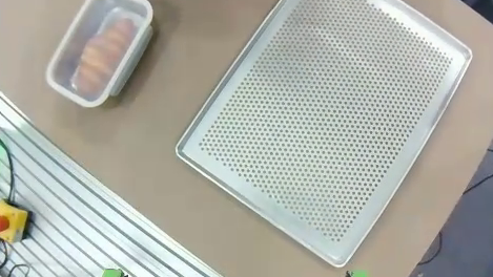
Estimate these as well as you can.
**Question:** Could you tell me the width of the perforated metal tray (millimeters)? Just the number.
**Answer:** 310

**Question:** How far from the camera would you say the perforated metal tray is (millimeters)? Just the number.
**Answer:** 555

